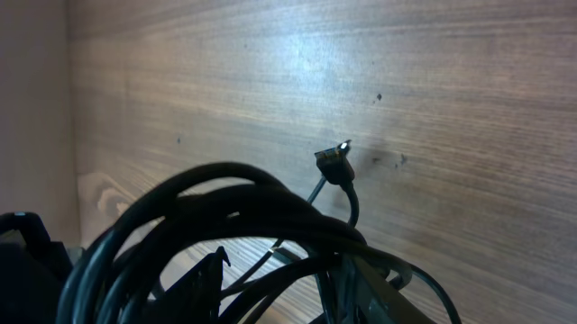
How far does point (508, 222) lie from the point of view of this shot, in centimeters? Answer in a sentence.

In this image, the depth of point (508, 222) is roughly 22.5 cm.

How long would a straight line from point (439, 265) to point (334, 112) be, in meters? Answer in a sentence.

Point (439, 265) and point (334, 112) are 0.172 m apart.

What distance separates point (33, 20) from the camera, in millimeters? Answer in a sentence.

Along the camera's viewing axis, point (33, 20) is 598 mm out.

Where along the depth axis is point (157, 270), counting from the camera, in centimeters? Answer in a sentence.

Seen from the camera, point (157, 270) lies at a depth of 8.2 cm.

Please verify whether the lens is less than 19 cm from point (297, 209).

Yes

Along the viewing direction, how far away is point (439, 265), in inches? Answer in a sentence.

Point (439, 265) sits 10.1 in from the camera.

